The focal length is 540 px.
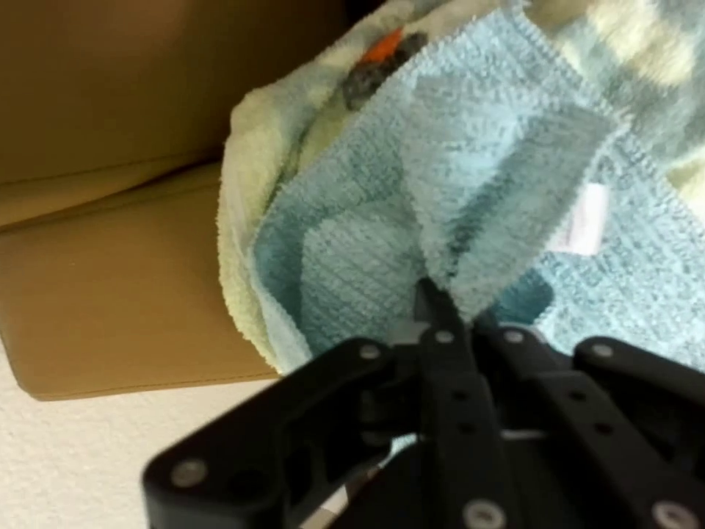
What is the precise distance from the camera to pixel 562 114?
15.6 cm

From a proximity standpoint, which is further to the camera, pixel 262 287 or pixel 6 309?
pixel 6 309

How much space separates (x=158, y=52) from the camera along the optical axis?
0.22 meters

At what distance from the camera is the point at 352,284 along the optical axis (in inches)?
6.94

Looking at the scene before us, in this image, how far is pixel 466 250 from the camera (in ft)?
0.52

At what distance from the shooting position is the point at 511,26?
16.7 centimetres

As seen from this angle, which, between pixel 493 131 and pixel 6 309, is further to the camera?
pixel 6 309

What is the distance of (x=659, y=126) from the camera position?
179 mm

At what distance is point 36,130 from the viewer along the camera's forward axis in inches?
7.14

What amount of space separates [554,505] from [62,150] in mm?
187

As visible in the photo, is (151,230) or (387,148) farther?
(151,230)

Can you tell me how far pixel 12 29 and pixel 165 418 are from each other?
0.39 m

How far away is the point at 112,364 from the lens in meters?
0.27

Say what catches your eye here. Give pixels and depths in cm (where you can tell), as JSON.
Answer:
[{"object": "pale yellow-green patterned cloth", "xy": [667, 67], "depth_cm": 17.8}, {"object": "small white tag", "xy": [582, 220]}, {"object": "brown armrest", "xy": [117, 308], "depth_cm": 26.1}, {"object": "light blue terry cloth", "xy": [352, 272], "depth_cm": 17.6}]

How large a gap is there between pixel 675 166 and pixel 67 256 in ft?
0.85

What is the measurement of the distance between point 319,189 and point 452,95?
5.5cm

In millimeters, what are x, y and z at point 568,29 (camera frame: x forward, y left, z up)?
(180, -72, 79)

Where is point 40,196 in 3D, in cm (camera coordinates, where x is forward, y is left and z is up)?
(19.2, 11.1, 2.4)
